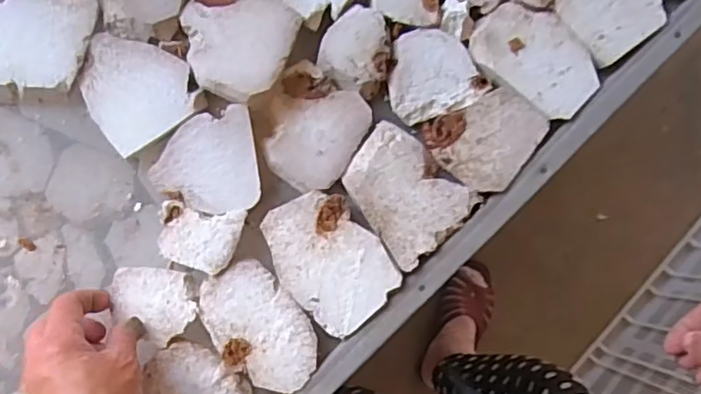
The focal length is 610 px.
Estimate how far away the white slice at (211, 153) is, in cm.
42.3
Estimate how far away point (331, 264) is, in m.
0.427
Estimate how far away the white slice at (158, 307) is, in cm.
43.2
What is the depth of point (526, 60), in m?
0.426
